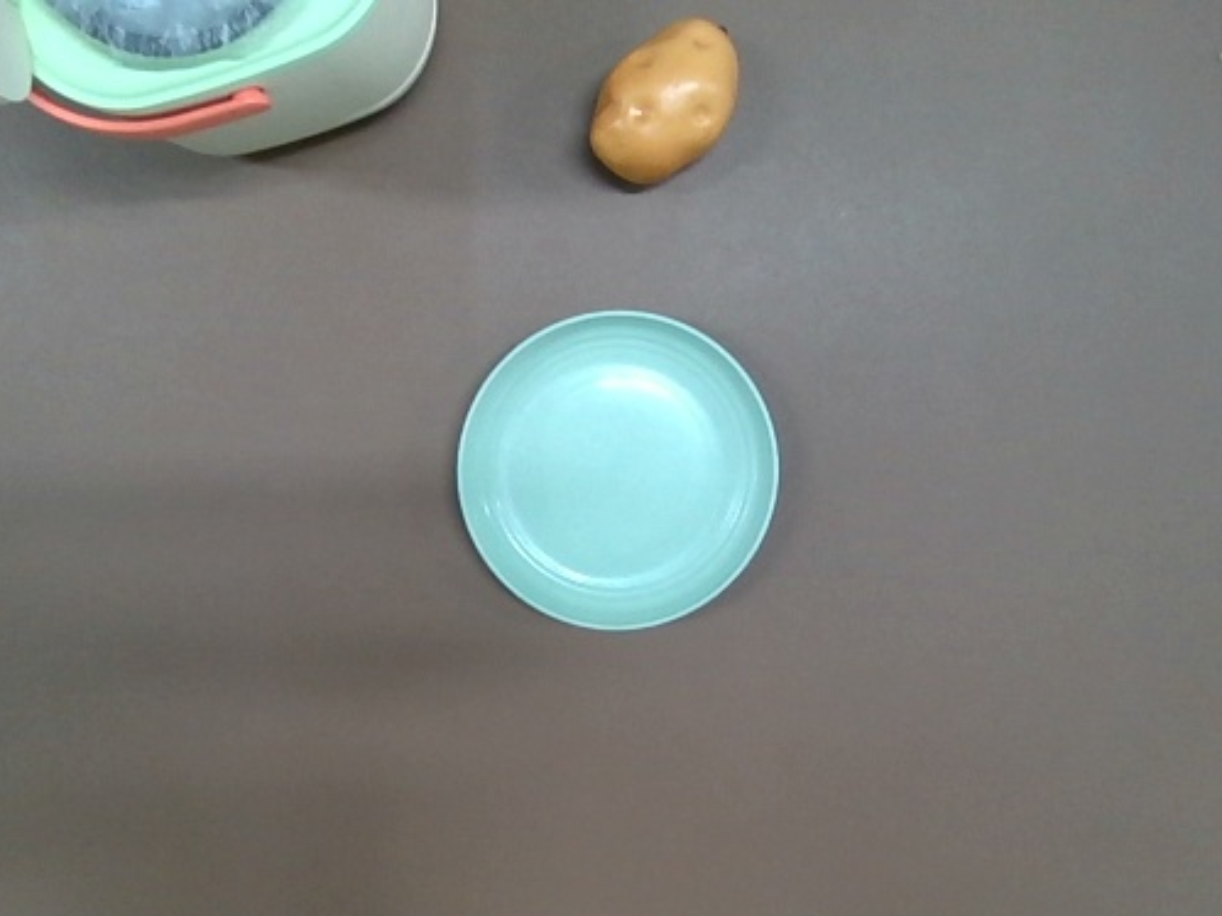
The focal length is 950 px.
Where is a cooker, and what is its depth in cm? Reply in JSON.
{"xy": [297, 60], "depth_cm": 42.7}
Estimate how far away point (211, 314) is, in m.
0.592
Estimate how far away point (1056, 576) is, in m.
0.614
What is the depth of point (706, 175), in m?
0.561
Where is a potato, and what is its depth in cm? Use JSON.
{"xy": [664, 104], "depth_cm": 50.8}
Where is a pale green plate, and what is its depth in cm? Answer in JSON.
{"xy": [620, 469], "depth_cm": 59.6}
